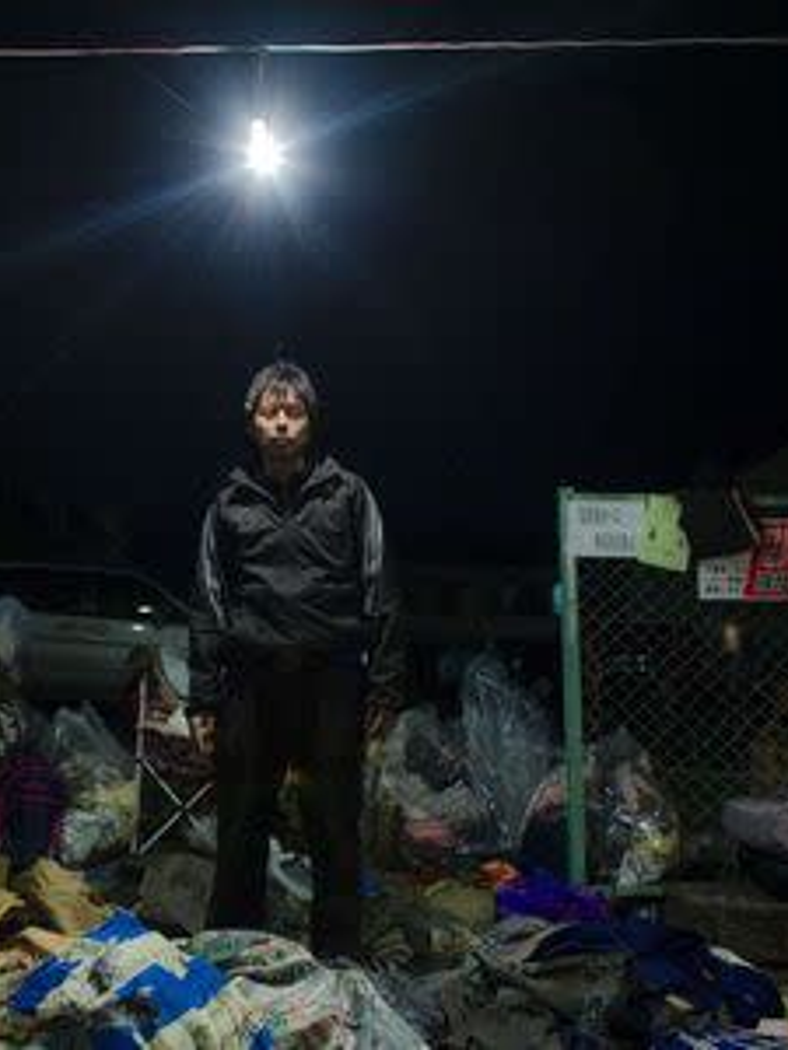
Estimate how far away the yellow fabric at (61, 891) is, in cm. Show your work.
Edges: (34, 861), (89, 929)
Real size ≈ 31.2 cm
Size in the image = √((89 - 34)² + (929 - 861)²) = 87 px
Focal length ≈ 1080 px
Depth = focal length × real size / size in the image = 1080 × 31.2 / 87 = 387.3 cm
